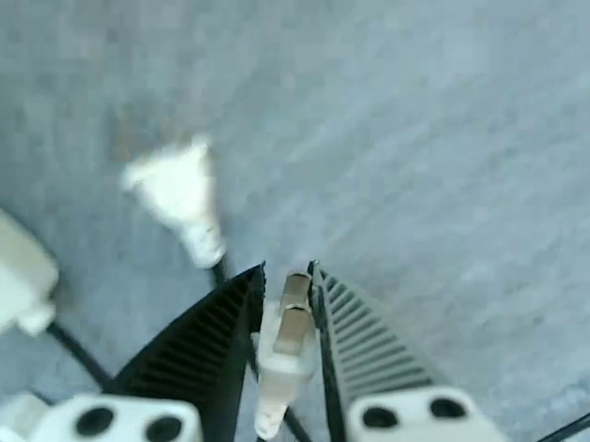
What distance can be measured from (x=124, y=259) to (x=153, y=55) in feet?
0.22

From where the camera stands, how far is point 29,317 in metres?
0.13

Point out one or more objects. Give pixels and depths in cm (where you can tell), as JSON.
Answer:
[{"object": "gripped plug", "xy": [282, 346]}, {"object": "white block", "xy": [18, 276], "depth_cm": 12.6}, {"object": "loose plug", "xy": [181, 198], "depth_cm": 12.2}]

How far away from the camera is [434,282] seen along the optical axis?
0.15m

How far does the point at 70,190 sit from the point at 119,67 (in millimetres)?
41

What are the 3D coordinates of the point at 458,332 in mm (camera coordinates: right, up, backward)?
(61, -42, -157)

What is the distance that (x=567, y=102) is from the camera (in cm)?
11.6

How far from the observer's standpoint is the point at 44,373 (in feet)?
0.54

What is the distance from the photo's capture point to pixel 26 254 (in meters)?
0.13

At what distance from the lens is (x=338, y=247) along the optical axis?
0.14 meters

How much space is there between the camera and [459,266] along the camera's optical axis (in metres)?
0.14

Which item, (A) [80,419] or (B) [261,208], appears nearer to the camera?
(A) [80,419]

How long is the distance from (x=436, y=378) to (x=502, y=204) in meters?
0.07

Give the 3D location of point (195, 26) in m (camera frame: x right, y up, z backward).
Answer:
(-0.025, 0.049, -0.105)

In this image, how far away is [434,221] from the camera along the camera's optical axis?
0.441ft

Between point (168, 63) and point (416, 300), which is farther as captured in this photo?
point (416, 300)

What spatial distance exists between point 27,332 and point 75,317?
21 millimetres
